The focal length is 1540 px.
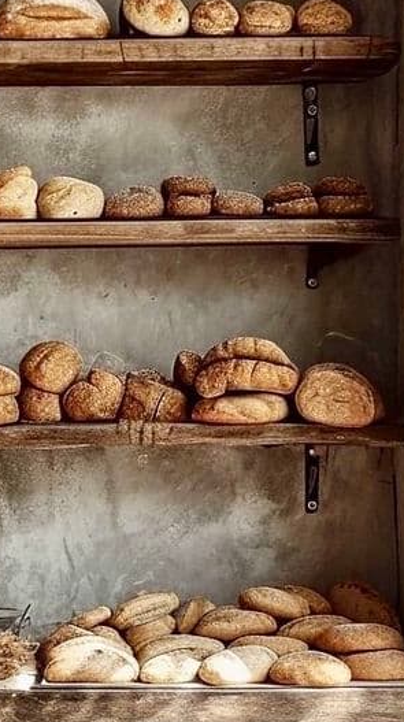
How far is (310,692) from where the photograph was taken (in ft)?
11.3

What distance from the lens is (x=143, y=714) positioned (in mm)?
3429

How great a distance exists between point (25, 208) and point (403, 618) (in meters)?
1.42

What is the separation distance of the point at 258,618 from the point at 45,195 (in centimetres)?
114

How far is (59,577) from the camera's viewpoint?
3.99 metres

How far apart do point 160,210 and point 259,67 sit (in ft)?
1.43

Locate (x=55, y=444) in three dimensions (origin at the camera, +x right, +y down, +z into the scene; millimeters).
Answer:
(-345, 197, 3600)

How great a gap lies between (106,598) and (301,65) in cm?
144

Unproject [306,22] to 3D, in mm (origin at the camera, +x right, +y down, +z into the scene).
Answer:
(248, -813, 3750)

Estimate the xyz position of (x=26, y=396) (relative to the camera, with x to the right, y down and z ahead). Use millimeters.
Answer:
(-424, 86, 3697)

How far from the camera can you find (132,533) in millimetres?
4009

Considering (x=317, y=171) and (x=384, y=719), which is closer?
(x=384, y=719)

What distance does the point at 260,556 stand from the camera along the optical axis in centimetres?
404

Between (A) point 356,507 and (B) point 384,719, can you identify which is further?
(A) point 356,507

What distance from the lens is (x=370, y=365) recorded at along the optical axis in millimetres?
4050

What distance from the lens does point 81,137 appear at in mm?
4030

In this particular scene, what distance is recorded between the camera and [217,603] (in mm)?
4027

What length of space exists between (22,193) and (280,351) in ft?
2.37

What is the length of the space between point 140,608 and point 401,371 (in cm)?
90

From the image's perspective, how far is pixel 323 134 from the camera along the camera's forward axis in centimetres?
407
